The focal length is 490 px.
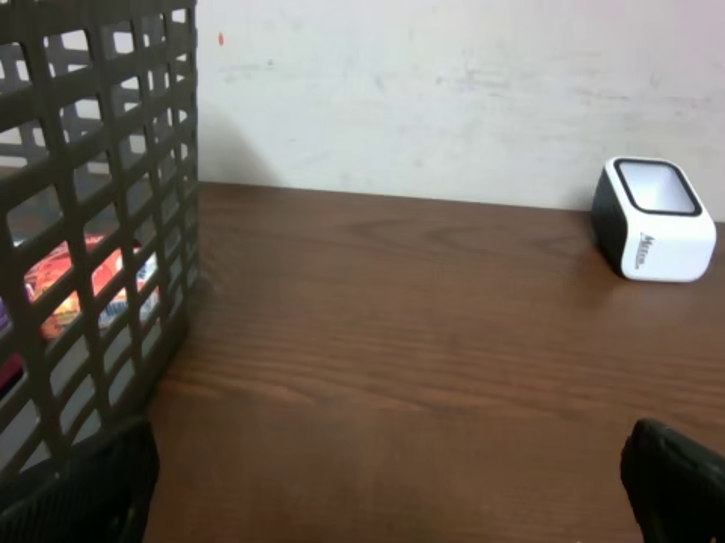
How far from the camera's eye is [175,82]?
0.269 meters

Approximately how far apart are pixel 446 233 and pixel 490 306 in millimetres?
139

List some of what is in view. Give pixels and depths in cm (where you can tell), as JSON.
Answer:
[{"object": "basket wall", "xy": [52, 227], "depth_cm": 17.4}, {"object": "scanner", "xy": [654, 222], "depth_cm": 44.9}, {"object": "red packet", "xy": [107, 273]}]

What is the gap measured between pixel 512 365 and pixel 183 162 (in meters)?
0.265

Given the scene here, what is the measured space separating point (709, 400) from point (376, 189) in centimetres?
41.7

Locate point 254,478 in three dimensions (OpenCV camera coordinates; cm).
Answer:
(-6.0, 11.5, 27.5)

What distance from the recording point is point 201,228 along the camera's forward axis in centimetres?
52.8

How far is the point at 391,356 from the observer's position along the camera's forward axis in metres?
0.365

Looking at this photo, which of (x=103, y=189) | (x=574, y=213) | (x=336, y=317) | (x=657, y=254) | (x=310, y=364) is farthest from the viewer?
(x=574, y=213)

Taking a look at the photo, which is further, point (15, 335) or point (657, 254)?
point (657, 254)

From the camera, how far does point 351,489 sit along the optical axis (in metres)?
0.271

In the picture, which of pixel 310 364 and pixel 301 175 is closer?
pixel 310 364

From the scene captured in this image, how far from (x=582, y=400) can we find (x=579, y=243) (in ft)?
0.825

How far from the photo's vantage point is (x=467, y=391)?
33.7 centimetres

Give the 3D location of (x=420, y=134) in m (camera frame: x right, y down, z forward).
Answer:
(0.070, -0.163, 0.583)

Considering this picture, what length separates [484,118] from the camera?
1.859 feet

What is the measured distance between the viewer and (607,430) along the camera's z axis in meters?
0.310

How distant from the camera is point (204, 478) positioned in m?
0.274
